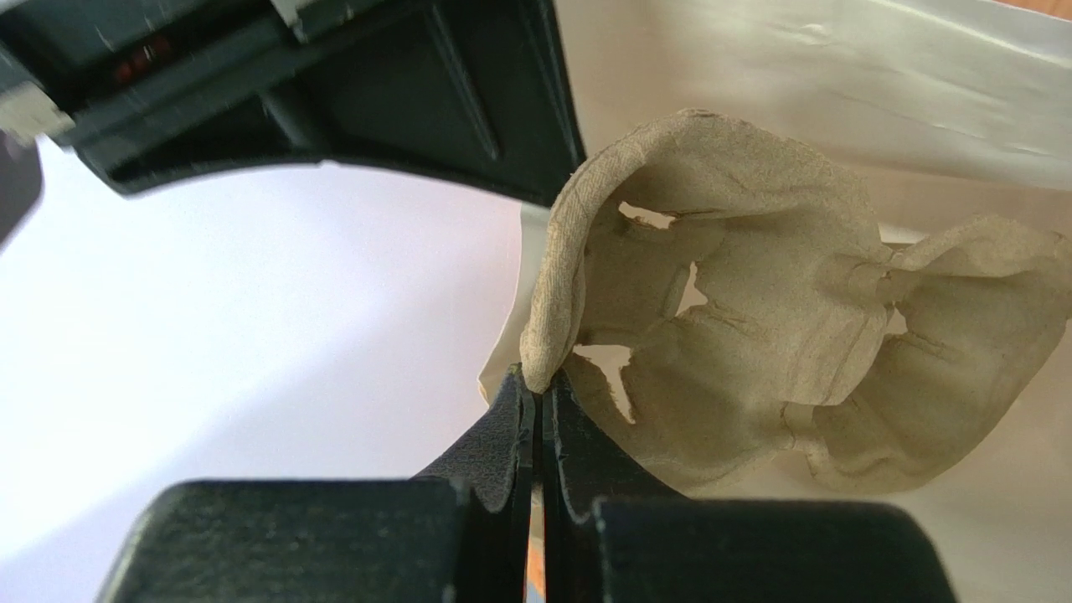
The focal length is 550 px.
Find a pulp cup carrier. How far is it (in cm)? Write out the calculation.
Position in the image: (755, 339)
Edges: (738, 470), (844, 171)
Apparent size = √((844 - 738)² + (470 - 171)²) = 317 px
True size ≈ 9.2 cm
Distance from the camera = focal length × true size / apparent size = 550 × 9.2 / 317 = 16.0 cm
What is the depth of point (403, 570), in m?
0.030
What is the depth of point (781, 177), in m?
0.136
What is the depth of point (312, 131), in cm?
12.1
